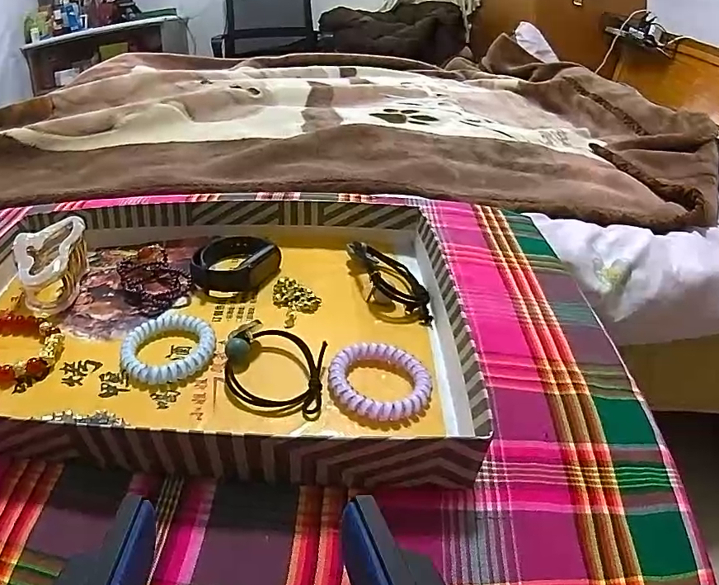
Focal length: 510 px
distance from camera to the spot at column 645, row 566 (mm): 180
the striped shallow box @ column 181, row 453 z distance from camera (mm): 189
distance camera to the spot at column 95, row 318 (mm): 291
